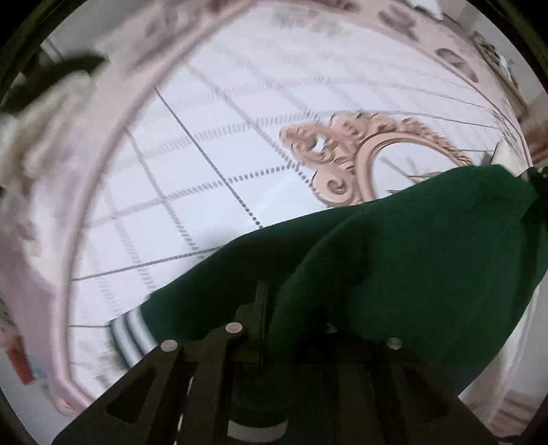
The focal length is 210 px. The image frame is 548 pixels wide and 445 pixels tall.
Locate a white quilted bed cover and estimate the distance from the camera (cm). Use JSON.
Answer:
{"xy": [206, 137], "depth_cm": 16.3}

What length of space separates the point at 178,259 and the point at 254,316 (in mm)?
91

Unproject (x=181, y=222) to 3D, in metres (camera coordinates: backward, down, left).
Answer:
(-0.151, -0.007, 0.073)

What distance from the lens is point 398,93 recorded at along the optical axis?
0.581 ft

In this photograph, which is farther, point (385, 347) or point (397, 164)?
point (397, 164)

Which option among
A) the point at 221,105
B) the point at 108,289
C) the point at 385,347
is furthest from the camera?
the point at 221,105

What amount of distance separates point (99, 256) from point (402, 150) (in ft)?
1.007

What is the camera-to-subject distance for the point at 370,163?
160mm

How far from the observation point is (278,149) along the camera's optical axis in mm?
161

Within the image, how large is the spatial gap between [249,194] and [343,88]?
155mm

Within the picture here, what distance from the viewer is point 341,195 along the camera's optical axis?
0.155 meters

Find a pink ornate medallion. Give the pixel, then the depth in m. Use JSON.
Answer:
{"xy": [346, 161], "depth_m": 0.160}

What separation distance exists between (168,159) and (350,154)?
15.8 cm

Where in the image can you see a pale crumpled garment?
[37, 116]

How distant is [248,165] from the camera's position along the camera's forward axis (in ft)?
0.521

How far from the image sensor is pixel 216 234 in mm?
150

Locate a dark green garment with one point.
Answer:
(394,253)

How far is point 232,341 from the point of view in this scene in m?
0.070

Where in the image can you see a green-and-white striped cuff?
(128, 334)

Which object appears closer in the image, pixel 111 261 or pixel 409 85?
pixel 111 261

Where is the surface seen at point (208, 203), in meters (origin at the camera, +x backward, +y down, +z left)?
(-0.153, -0.022, 0.051)

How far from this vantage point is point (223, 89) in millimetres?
174
